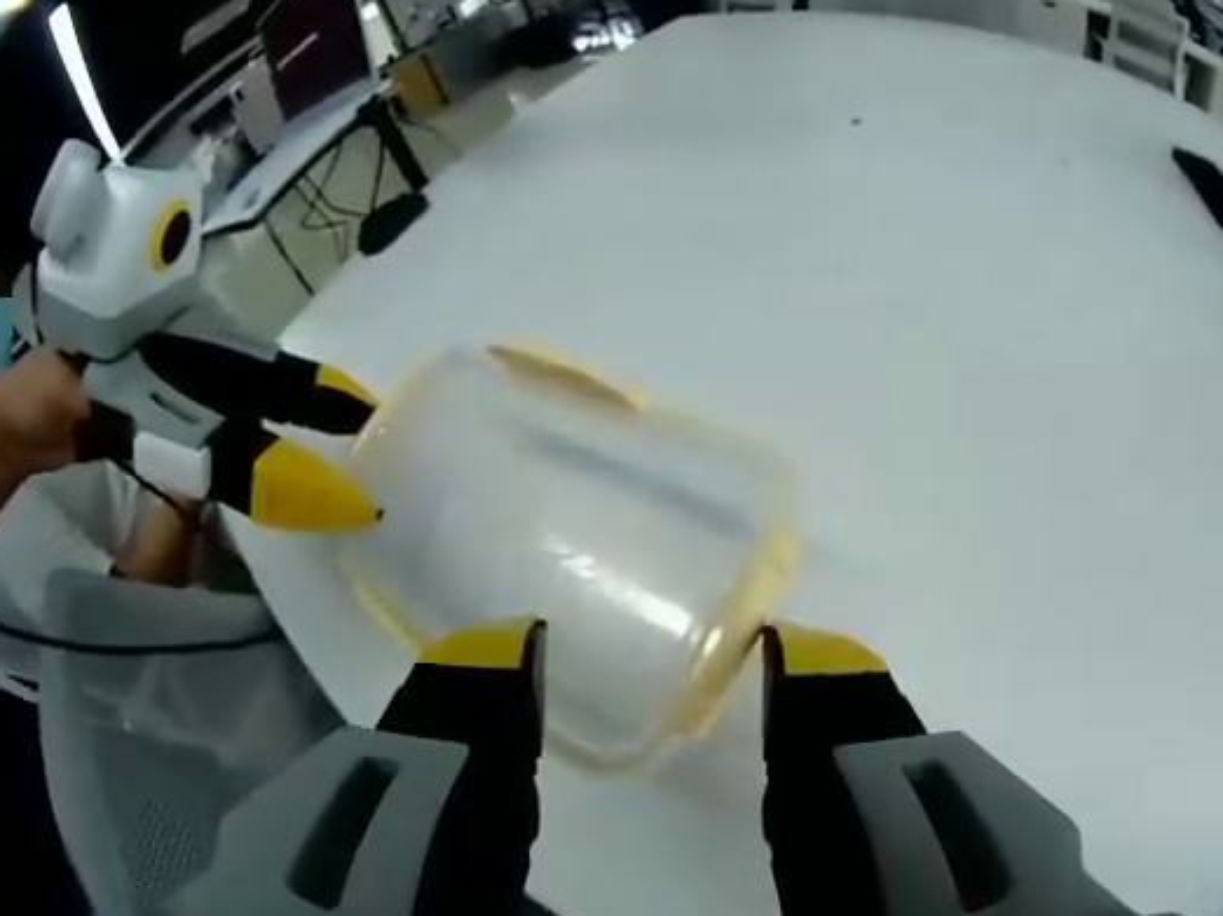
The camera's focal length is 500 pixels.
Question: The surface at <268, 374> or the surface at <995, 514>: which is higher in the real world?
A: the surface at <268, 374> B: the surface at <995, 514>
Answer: A: the surface at <268, 374>

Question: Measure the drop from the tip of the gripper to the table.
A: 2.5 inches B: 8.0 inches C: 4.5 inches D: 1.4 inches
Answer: A: 2.5 inches

